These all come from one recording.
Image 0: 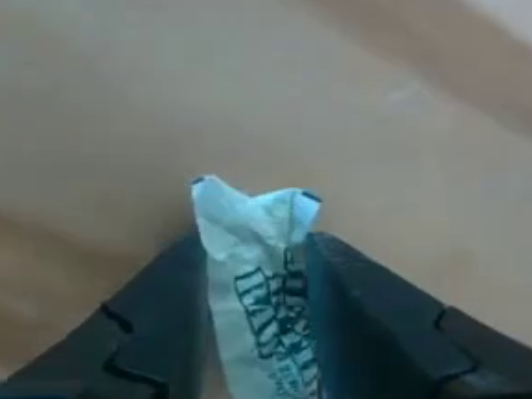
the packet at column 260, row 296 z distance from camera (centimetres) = 9.9
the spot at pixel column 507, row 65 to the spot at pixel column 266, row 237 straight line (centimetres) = 6.0
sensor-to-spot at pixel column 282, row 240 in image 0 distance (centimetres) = 10.1
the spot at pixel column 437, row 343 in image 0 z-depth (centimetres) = 7.0
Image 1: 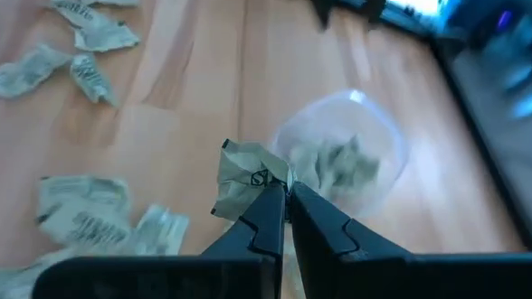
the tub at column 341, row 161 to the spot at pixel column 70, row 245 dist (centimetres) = 20.7
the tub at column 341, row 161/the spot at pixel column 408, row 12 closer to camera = tub at column 341, row 161
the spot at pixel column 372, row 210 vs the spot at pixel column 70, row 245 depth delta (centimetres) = 11.4
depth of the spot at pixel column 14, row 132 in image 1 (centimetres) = 19.9
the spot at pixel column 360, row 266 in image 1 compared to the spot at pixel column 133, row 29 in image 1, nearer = spot at pixel column 360, row 266 in image 1
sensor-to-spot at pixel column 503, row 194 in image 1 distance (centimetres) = 37.6
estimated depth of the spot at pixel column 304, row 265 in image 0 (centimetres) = 10.6
